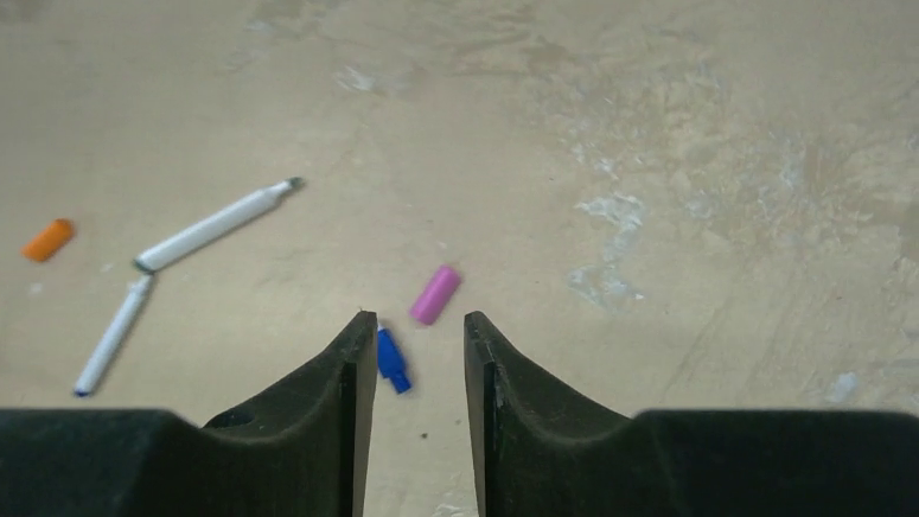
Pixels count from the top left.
which way does the blue cap at (389,358) need to move to get to the orange cap at (55,236)? left or right?

Left.

Looking at the picture, would you say the white-grey pen at (100,361) is left or right of the pink cap at (446,281)?

Left.

with the white-grey pen at (100,361) as reference, is the orange cap at (55,236) up or down in the image

Up.

Determine whether a 9 centimetres forward translation of the gripper leaves the fingertips short of the point level with the orange cap at (55,236). Yes or no?

Yes.

Assess: does a 10 centimetres forward motion of the gripper take the fingertips past the white-grey pen at (100,361)? Yes or no?

Yes.

